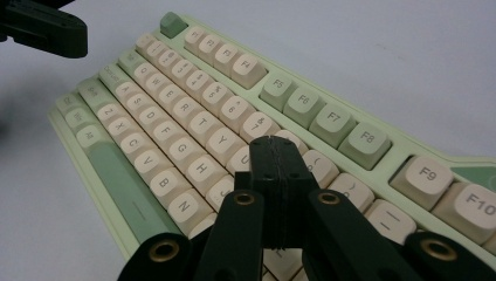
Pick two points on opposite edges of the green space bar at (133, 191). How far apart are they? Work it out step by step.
Actual size ≈ 1.8 cm
Edges: (117, 204), (145, 184)
Size in pixels = √((145 − 117)² + (204 − 184)²) = 34 px
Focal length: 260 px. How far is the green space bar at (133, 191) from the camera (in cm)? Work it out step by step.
Distance = focal length × actual size / size in pixels = 260 × 1.8 / 34 = 13.8 cm
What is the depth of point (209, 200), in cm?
12.6
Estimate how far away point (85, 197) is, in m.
0.172
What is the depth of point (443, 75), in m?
0.177
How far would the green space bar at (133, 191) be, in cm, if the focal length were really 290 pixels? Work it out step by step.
Distance = focal length × actual size / size in pixels = 290 × 1.8 / 34 = 15.4 cm
